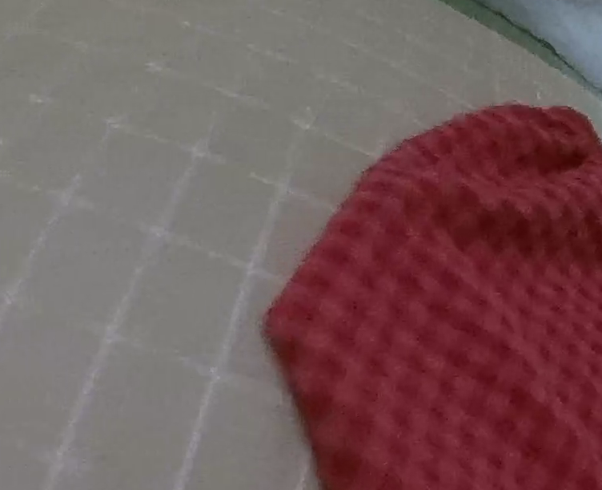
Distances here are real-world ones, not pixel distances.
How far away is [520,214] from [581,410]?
93mm

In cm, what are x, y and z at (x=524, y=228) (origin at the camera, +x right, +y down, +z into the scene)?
(10.6, -1.2, 27.4)

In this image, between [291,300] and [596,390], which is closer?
[291,300]

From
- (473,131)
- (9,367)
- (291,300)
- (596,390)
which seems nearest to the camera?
(9,367)

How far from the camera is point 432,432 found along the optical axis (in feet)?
0.650

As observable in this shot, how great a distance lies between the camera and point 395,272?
0.745 ft

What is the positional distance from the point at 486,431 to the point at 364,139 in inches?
5.75

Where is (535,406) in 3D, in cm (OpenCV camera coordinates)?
(9.4, 5.9, 21.9)

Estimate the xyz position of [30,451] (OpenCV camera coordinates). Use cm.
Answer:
(-7.7, 5.6, 15.1)

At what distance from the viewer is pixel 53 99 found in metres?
0.234

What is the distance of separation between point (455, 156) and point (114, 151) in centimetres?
15.2

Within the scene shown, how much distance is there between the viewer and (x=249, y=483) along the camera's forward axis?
0.170 m

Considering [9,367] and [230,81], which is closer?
[9,367]

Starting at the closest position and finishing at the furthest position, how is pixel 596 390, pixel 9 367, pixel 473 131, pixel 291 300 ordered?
pixel 9 367
pixel 291 300
pixel 596 390
pixel 473 131

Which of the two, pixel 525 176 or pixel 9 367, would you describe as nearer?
pixel 9 367

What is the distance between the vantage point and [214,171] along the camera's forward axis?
239 millimetres

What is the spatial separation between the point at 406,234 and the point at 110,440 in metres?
0.136

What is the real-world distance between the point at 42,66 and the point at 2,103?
1.17 inches

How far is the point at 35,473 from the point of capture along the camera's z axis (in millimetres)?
148

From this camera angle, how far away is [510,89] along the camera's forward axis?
38.7 cm

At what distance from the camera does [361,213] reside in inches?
9.14

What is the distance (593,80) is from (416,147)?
309mm

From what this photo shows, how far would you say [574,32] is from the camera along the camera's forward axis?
45.5 centimetres
